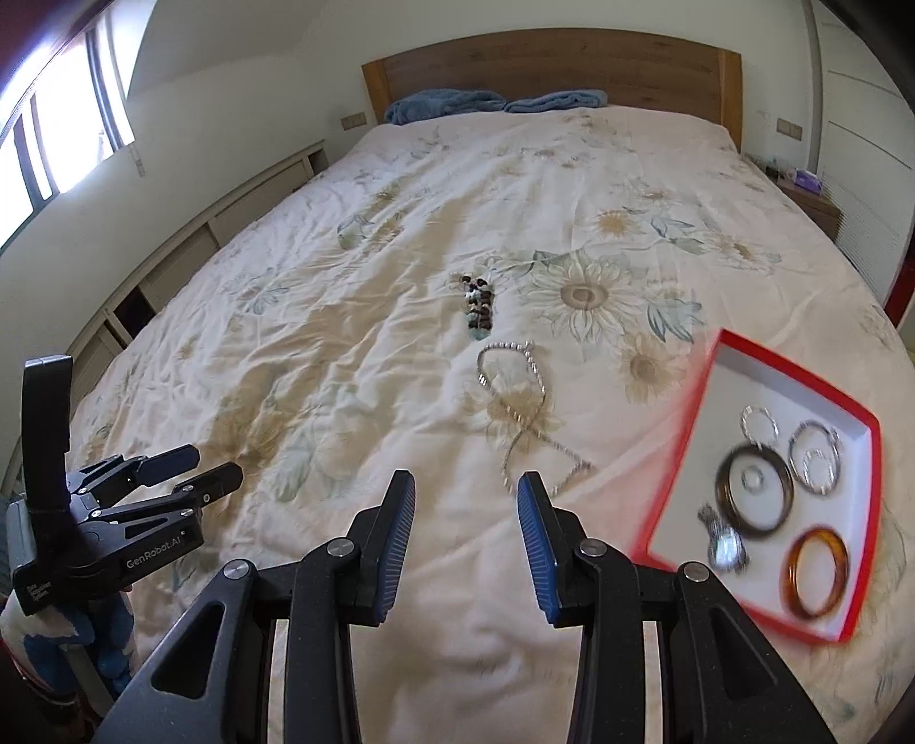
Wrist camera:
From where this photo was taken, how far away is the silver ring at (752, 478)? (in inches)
7.7 inches.
